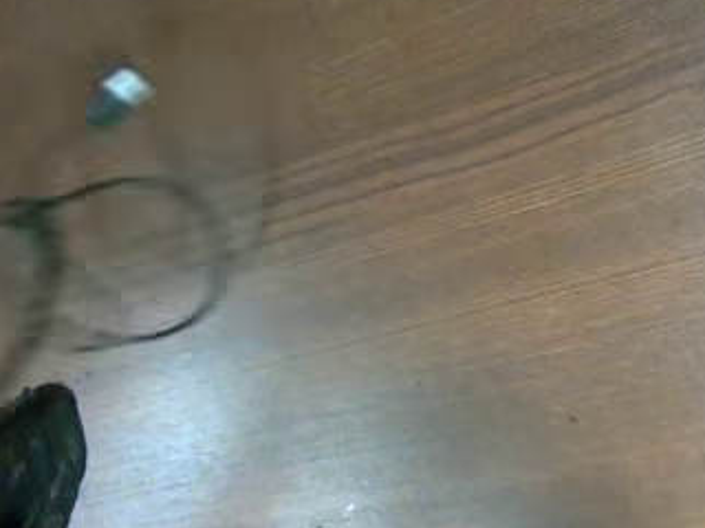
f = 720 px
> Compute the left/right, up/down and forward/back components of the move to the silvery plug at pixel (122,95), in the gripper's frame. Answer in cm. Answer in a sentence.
It's 15.9 cm to the left, 4.6 cm down and 27.1 cm forward in the gripper's frame.
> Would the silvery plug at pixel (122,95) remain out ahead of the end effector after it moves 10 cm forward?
Yes
